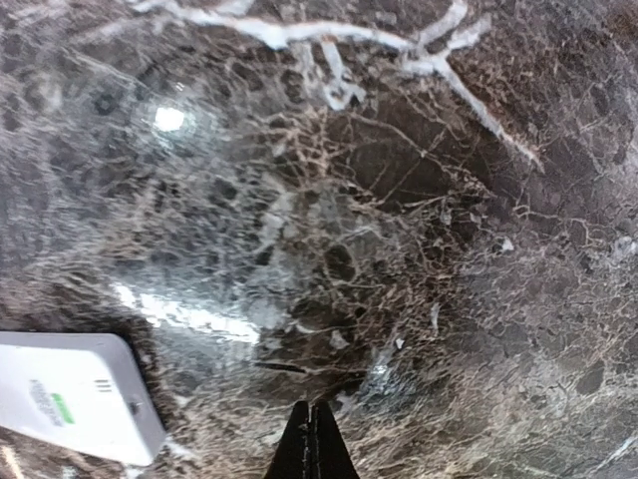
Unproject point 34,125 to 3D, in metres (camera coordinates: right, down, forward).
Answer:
(-0.106, -0.044, 0.097)

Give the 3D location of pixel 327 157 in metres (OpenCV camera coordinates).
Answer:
(0.005, -0.023, 0.092)

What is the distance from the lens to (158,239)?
10.1cm

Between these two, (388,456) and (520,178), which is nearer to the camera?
(520,178)

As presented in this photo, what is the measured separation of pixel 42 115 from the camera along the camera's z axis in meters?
0.096

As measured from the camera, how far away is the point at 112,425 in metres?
0.099

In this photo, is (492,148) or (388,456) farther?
(388,456)

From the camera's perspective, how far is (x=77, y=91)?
93 millimetres

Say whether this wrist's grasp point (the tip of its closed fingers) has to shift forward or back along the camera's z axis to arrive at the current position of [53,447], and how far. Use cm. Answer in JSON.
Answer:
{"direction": "forward", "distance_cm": 4.0}

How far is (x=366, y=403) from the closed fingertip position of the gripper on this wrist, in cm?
2.3

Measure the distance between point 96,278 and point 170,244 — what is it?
36mm

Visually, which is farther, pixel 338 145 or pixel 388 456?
pixel 388 456

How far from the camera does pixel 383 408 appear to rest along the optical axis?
107 mm

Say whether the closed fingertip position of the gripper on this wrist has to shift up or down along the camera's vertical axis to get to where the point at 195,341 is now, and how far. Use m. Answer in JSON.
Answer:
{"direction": "up", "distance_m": 0.018}

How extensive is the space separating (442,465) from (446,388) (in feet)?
0.138

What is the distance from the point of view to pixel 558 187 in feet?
0.285

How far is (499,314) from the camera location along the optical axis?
9.7cm

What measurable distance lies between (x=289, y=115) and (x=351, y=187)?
0.026 meters

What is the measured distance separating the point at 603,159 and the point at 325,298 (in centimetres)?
10.6

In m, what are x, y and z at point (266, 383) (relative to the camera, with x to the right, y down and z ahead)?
(-0.015, 0.048, 0.108)

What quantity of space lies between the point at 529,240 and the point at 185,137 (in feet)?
0.360

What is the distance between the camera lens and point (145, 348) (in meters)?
0.110

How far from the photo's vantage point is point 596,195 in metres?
0.086

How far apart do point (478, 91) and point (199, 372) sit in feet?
0.419

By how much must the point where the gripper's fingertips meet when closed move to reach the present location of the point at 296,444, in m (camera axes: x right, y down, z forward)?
(-0.003, -0.005, -0.025)
